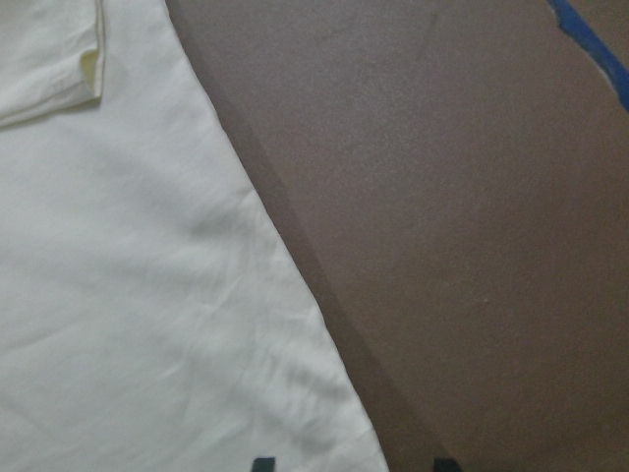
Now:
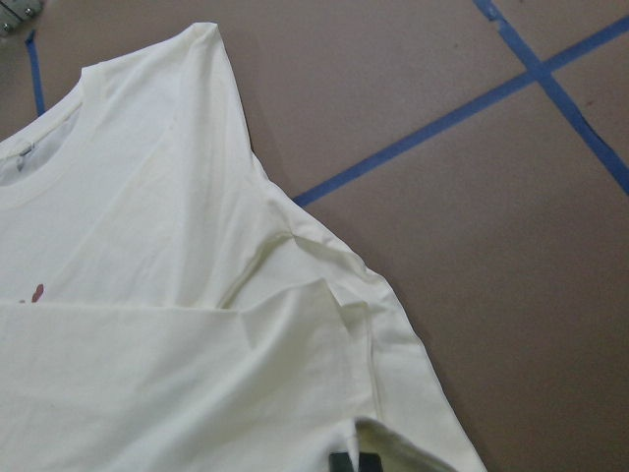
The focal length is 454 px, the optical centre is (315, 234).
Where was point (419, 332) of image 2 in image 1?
out of view
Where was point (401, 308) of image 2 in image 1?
out of view
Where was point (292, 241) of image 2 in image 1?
out of view
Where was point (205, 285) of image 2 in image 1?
out of view
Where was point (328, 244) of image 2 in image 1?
out of view
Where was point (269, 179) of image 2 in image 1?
out of view
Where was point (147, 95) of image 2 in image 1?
out of view
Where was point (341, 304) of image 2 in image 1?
out of view
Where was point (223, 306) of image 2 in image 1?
out of view
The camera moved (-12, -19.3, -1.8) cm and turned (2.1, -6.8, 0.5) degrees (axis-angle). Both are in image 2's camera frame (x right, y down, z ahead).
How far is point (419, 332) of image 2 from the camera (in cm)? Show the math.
Same point in image 1: out of view, so can't triangulate
Estimated depth ≈ 27.9 cm
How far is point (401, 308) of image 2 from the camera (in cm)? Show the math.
Same point in image 1: out of view, so can't triangulate
Estimated depth ≈ 28.4 cm
